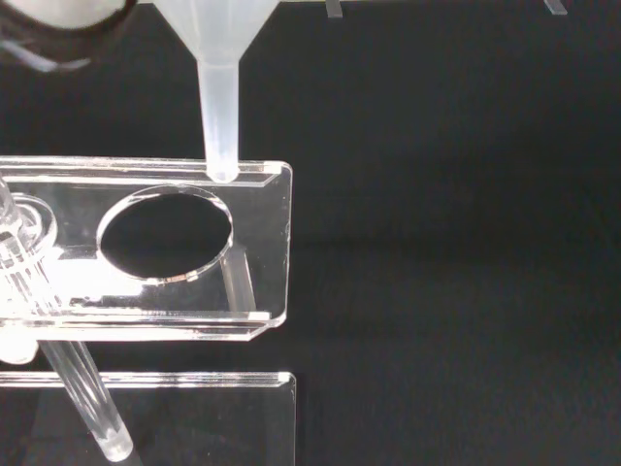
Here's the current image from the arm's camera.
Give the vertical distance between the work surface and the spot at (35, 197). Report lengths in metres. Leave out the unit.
0.189
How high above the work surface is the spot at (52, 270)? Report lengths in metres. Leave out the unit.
0.187
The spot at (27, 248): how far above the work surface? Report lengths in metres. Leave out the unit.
0.189
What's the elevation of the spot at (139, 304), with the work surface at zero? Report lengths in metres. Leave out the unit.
0.188
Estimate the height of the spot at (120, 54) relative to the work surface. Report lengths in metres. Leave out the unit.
0.000
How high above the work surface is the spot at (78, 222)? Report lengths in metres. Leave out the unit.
0.188
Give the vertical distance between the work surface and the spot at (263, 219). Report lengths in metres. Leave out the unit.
0.189
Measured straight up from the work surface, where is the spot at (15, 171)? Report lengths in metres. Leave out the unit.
0.190
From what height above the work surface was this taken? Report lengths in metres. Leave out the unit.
0.340
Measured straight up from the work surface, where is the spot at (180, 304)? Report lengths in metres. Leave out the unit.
0.188
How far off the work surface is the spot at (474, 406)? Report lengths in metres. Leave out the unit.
0.000
